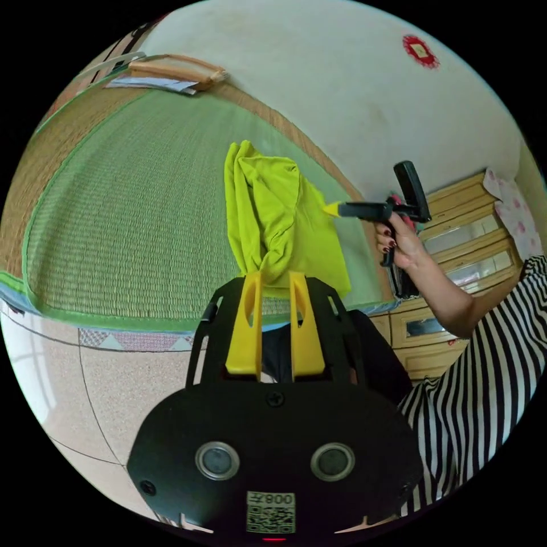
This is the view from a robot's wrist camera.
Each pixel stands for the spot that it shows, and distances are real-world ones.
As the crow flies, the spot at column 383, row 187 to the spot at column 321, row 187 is 1071 millimetres.
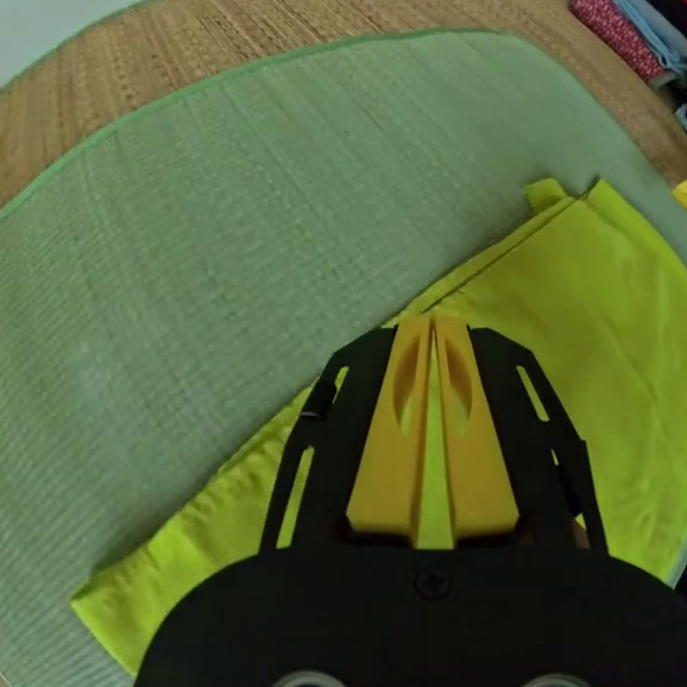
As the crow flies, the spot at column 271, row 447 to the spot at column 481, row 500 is 160 millimetres.
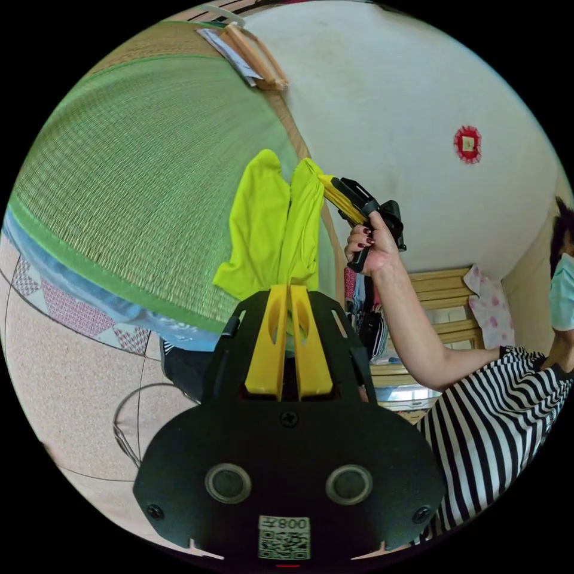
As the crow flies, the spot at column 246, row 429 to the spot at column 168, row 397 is 788 millimetres.
